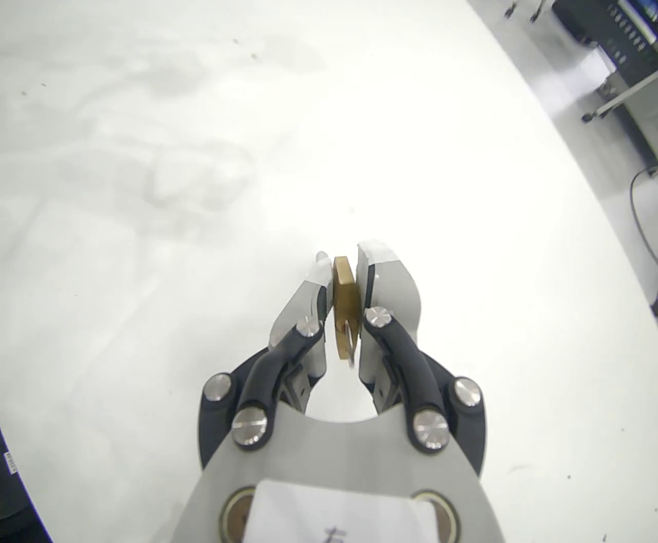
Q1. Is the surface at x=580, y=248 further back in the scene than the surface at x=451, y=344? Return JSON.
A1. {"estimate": true}

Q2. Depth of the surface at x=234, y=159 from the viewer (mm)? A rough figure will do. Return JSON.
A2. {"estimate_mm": 192}

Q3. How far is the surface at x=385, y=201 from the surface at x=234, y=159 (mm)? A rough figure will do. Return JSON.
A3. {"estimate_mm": 131}

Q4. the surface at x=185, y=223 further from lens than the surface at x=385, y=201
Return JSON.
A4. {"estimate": false}

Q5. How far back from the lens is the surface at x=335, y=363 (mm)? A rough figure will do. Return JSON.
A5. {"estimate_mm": 174}

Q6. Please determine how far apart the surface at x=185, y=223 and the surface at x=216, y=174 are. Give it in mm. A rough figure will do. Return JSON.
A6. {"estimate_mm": 45}

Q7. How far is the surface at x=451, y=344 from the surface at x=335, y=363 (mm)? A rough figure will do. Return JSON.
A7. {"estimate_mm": 99}

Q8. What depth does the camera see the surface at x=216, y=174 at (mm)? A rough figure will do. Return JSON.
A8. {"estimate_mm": 186}

